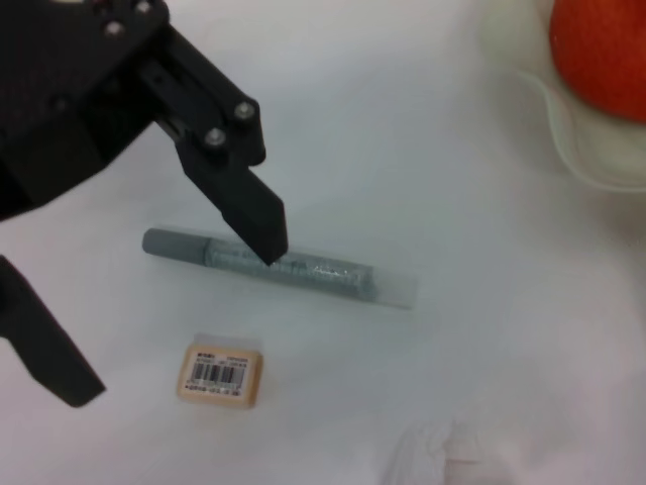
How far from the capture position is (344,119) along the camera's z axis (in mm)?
317

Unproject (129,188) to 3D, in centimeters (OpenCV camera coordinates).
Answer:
(-10.2, -2.8, 31.5)

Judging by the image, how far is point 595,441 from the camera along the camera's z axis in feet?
0.78

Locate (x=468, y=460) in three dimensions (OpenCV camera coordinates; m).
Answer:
(0.054, 0.084, 0.238)

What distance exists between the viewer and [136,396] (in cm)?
26.6

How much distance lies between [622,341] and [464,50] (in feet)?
0.55

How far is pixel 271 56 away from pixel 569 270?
19.5 cm

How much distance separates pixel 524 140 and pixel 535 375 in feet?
0.38

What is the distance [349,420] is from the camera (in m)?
0.25

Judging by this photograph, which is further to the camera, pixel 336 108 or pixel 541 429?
pixel 336 108

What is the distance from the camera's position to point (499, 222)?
0.28m

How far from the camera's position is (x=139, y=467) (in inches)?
9.93

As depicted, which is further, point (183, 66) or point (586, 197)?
point (586, 197)

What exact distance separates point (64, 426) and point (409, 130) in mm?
210

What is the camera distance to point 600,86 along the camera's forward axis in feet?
0.91

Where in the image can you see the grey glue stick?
(273, 268)

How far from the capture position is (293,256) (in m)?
0.27

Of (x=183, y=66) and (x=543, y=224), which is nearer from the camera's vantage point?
(x=183, y=66)
